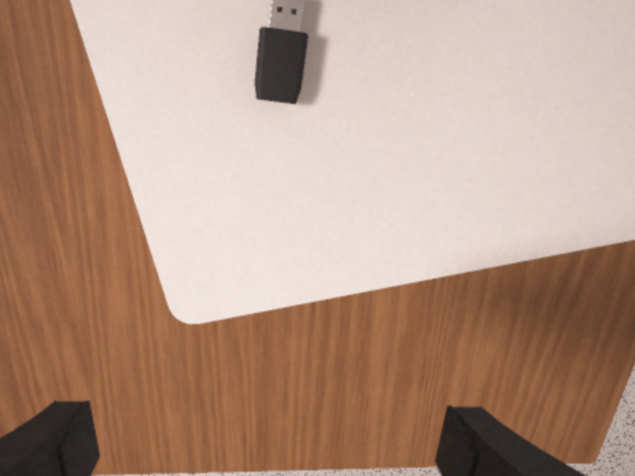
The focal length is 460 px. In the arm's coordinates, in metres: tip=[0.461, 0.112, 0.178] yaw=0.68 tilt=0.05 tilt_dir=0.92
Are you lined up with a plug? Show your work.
Plug: pixel (281, 51)
Spot straight below the gripper: (259, 259)
Gap right in the image ~ 0.009 m
Gap up in the image ~ 0.087 m
Image right, in the arm's axes = (cos(yaw), sin(yaw)) = (cos(0.68), sin(0.68)) = (0.778, 0.629)
Image up, in the arm's axes = (-sin(yaw), cos(yaw)) = (-0.629, 0.778)
Move = gap right * image right + gap up * image up = 0.009 * (0.778, 0.629) + 0.087 * (-0.629, 0.778) = (-0.048, 0.073) m
Target = tip + move = (0.461, 0.112) + (-0.048, 0.073) = (0.413, 0.185) m
Distance to move = sqrt((-0.048)**2 + 0.073**2) = 0.087 m
Lined up (within 0.02 m)? 0.087 >= 0.02, so no
